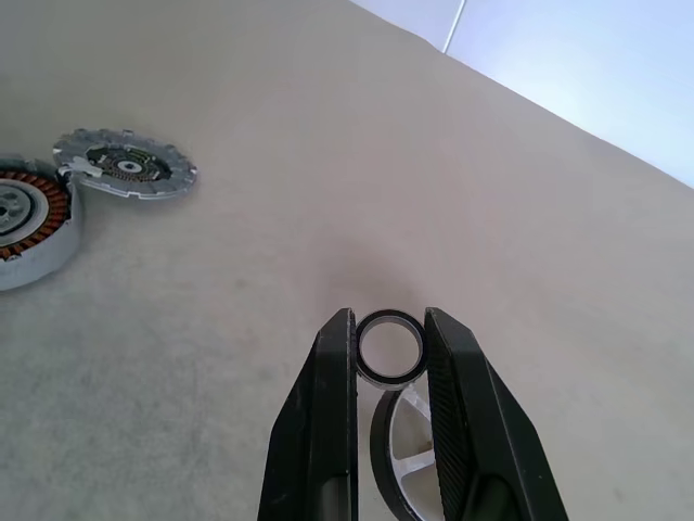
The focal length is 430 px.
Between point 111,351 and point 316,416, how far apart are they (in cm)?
20.4

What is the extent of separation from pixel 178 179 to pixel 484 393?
29.2cm

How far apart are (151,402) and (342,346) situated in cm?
17.4

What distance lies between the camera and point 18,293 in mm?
239

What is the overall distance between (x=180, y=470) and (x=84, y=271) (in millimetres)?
137

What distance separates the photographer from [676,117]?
617mm

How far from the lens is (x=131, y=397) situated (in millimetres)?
215

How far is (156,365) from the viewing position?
9.08 inches

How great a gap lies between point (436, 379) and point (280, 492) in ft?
0.134

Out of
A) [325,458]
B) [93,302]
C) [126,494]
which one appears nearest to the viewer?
[325,458]

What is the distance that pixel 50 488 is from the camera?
0.597 ft

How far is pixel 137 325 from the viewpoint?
24.4 cm

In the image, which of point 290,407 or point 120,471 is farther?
point 120,471

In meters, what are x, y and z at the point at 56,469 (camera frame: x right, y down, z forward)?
(-0.126, 0.093, 0.187)

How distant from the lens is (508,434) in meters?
0.066

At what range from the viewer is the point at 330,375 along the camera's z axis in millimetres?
75

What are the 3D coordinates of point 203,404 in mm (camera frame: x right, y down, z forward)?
(-72, 75, 221)

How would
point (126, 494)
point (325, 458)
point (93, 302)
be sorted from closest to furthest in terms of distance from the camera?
point (325, 458), point (126, 494), point (93, 302)

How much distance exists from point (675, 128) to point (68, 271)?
2.531ft

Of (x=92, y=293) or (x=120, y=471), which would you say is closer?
(x=120, y=471)

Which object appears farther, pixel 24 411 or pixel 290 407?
pixel 24 411

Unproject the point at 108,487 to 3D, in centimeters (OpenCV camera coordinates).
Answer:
(-10.3, 10.1, 18.7)

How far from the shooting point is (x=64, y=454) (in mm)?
192
